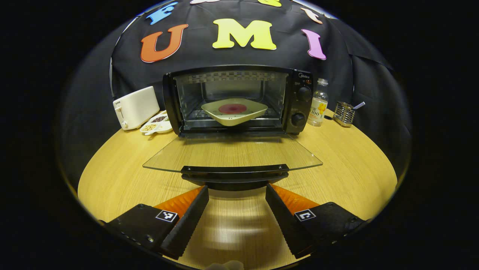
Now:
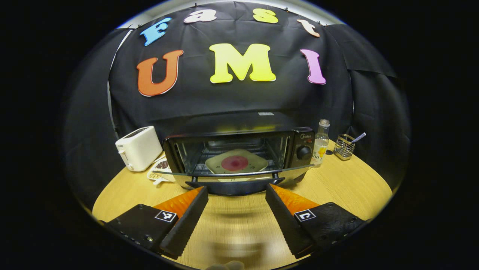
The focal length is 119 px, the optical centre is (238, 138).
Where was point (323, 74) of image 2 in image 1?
[323, 51]
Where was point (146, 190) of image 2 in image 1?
[136, 145]
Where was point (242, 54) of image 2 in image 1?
[245, 27]
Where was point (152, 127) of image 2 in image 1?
[151, 87]
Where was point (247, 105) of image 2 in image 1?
hidden
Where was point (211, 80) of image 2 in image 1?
[213, 45]
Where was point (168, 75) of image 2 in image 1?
[172, 43]
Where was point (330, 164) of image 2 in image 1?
[330, 126]
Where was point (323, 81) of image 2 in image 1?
[323, 57]
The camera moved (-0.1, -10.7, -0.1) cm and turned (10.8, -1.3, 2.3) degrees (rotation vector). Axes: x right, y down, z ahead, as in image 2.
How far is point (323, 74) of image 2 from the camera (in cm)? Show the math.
Same point in image 1: (323, 51)
Lens distortion: too large to triangulate
Estimated depth ~ 50.5 cm
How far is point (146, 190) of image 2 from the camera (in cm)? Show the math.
Same point in image 1: (136, 145)
Lens distortion: too large to triangulate
Estimated depth ~ 26.9 cm
